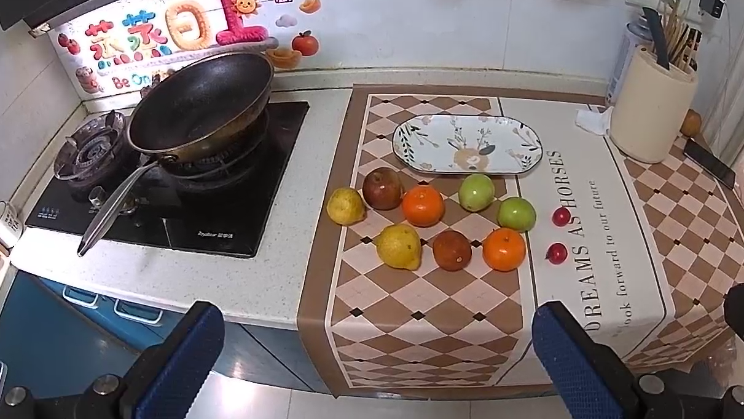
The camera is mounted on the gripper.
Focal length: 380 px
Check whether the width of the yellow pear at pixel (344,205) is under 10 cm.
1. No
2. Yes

2. Yes

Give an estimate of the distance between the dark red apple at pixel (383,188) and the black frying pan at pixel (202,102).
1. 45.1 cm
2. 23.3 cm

1. 45.1 cm

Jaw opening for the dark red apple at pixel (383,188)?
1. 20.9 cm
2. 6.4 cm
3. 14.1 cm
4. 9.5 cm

2. 6.4 cm

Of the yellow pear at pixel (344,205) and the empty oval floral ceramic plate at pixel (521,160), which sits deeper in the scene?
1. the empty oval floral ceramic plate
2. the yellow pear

1. the empty oval floral ceramic plate

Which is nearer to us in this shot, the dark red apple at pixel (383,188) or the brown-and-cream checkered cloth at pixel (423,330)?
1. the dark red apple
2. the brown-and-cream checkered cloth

2. the brown-and-cream checkered cloth

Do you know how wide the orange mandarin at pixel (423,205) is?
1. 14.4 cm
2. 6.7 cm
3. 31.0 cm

2. 6.7 cm

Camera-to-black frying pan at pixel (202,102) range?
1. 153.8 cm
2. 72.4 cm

2. 72.4 cm

